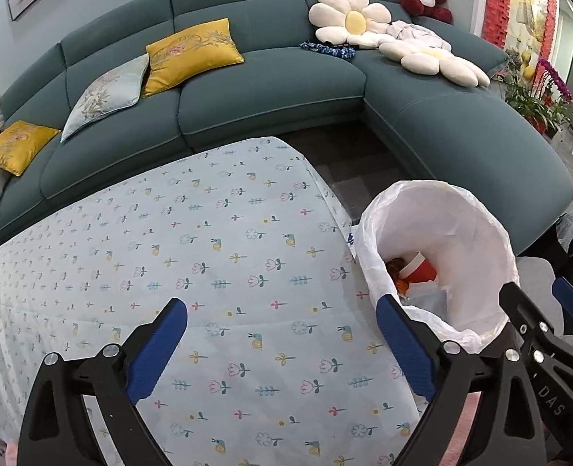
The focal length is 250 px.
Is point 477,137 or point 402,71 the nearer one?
point 477,137

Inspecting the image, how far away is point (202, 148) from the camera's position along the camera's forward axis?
2.662ft

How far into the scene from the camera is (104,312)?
0.268 metres

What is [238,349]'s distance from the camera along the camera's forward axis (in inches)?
9.58

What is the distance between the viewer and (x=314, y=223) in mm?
328

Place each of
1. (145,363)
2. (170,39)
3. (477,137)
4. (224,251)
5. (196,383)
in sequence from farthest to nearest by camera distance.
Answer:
(170,39)
(477,137)
(224,251)
(196,383)
(145,363)

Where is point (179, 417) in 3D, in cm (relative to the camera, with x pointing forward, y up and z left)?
(19.6, -20.5, 11.6)

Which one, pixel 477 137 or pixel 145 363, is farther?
pixel 477 137

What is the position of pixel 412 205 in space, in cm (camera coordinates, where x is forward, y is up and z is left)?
(34.9, 4.2, -19.8)

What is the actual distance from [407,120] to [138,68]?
108.9cm

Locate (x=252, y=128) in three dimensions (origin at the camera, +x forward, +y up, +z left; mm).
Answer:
(792, 361, 116)

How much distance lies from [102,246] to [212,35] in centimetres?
96.8

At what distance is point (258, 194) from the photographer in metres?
0.364

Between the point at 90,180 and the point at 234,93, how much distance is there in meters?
0.622

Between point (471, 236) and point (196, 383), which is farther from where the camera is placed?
point (471, 236)

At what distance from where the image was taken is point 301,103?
0.763 m

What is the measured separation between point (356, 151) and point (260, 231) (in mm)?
897

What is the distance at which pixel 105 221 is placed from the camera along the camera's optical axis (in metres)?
0.363

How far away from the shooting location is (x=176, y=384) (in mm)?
219

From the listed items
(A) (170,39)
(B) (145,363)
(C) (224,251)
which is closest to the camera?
(B) (145,363)

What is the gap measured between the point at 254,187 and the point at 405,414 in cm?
36.6

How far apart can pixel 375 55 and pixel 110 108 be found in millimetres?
1126

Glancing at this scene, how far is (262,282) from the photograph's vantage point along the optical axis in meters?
0.287
